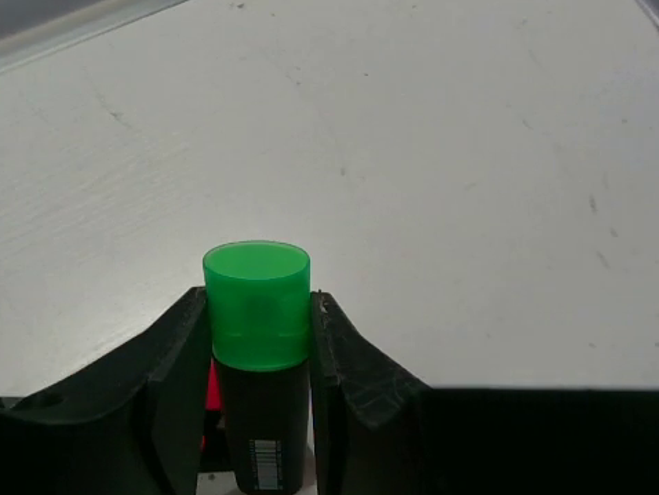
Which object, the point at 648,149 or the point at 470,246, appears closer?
the point at 470,246

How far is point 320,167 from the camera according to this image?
15.37 inches

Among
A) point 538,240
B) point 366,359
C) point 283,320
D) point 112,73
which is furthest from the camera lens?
point 538,240

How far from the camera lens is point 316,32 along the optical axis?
0.42 m

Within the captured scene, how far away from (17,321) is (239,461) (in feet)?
0.76

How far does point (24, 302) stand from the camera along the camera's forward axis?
0.32m

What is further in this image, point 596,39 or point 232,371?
point 596,39

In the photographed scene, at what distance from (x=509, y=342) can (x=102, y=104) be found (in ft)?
1.08

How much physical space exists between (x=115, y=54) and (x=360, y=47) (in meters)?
0.19

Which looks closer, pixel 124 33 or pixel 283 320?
pixel 283 320

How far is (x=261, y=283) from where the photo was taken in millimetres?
128

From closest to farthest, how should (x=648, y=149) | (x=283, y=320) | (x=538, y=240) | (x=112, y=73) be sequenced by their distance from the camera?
(x=283, y=320), (x=112, y=73), (x=538, y=240), (x=648, y=149)

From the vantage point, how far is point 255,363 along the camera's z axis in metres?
0.14

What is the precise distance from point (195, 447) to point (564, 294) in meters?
0.35

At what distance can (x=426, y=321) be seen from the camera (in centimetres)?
37.5

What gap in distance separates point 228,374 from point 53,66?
0.33 meters

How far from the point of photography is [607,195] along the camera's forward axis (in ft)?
1.42

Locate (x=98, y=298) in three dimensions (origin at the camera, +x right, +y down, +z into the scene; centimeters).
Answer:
(-14.8, 3.3, 33.4)

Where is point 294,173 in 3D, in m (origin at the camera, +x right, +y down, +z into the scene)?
(-0.025, -0.053, 0.385)

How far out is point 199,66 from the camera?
0.39 m

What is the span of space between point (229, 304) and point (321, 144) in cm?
28.1

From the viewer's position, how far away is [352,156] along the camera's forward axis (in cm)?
39.8

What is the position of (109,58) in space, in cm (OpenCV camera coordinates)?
(-16.1, -13.8, 38.1)
